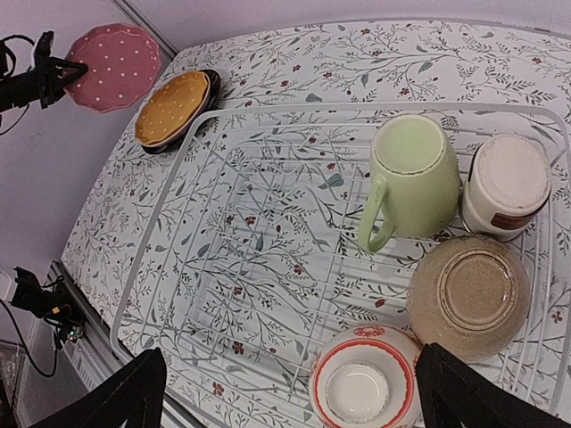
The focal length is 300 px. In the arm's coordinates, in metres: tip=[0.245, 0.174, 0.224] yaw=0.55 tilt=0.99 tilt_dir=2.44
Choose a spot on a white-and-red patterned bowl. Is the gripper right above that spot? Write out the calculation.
White-and-red patterned bowl: pixel (363, 387)
Spot straight below the gripper: (372, 356)
Offset right in the image ≈ -0.006 m
Offset up in the image ≈ -0.023 m
Image right, in the arm's axes = (cos(yaw), sin(yaw)) = (cos(0.55), sin(0.55)) = (0.853, 0.523)
Image up, in the arm's axes = (-sin(yaw), cos(yaw)) = (-0.523, 0.853)
Move = offset right * image right + offset up * image up = -0.006 * (0.853, 0.523) + (-0.023) * (-0.523, 0.853) = (0.007, -0.023) m
Goal = tip + move = (0.245, 0.174) + (0.007, -0.023) = (0.252, 0.151) m
Length of the move = sqrt(0.007^2 + (-0.023)^2) = 0.024 m
Lined up (within 0.02 m)? 0.024 >= 0.02, so no
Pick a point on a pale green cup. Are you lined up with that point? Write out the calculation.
Pale green cup: pixel (415, 176)
Spot straight below the gripper: (372, 356)
Offset right in the image ≈ 0.056 m
Offset up in the image ≈ 0.114 m
Image right, in the arm's axes = (cos(yaw), sin(yaw)) = (cos(0.55), sin(0.55)) = (0.853, 0.523)
Image up, in the arm's axes = (-sin(yaw), cos(yaw)) = (-0.523, 0.853)
Move = offset right * image right + offset up * image up = 0.056 * (0.853, 0.523) + 0.114 * (-0.523, 0.853) = (-0.012, 0.127) m
Goal = tip + move = (0.245, 0.174) + (-0.012, 0.127) = (0.233, 0.301) m
Length of the move = sqrt((-0.012)^2 + 0.127^2) = 0.128 m
Lined up (within 0.02 m)? 0.128 >= 0.02, so no
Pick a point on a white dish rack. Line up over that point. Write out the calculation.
White dish rack: pixel (266, 274)
Spot straight below the gripper: (372, 356)
Offset right in the image ≈ -0.135 m
Offset up in the image ≈ 0.105 m
Image right, in the arm's axes = (cos(yaw), sin(yaw)) = (cos(0.55), sin(0.55)) = (0.853, 0.523)
Image up, in the arm's axes = (-sin(yaw), cos(yaw)) = (-0.523, 0.853)
Move = offset right * image right + offset up * image up = -0.135 * (0.853, 0.523) + 0.105 * (-0.523, 0.853) = (-0.170, 0.019) m
Goal = tip + move = (0.245, 0.174) + (-0.170, 0.019) = (0.075, 0.193) m
Length of the move = sqrt((-0.170)^2 + 0.019^2) = 0.171 m
Lined up already (within 0.02 m)? 0.171 >= 0.02, so no
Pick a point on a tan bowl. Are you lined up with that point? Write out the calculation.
Tan bowl: pixel (468, 293)
Spot straight below the gripper: (372, 356)
Offset right in the image ≈ 0.078 m
Offset up in the image ≈ 0.033 m
Image right, in the arm's axes = (cos(yaw), sin(yaw)) = (cos(0.55), sin(0.55)) = (0.853, 0.523)
Image up, in the arm's axes = (-sin(yaw), cos(yaw)) = (-0.523, 0.853)
Move = offset right * image right + offset up * image up = 0.078 * (0.853, 0.523) + 0.033 * (-0.523, 0.853) = (0.049, 0.069) m
Goal = tip + move = (0.245, 0.174) + (0.049, 0.069) = (0.294, 0.243) m
Length of the move = sqrt(0.049^2 + 0.069^2) = 0.085 m
Lined up (within 0.02 m)? 0.085 >= 0.02, so no
